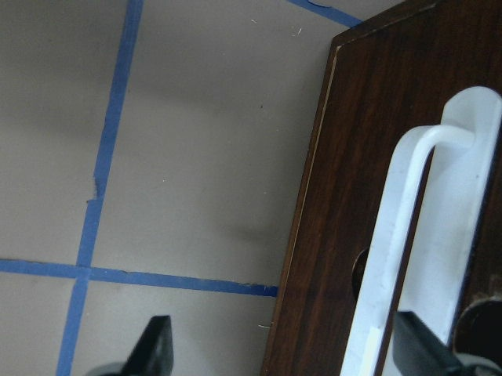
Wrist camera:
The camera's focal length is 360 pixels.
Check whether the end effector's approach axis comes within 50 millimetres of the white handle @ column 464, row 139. No
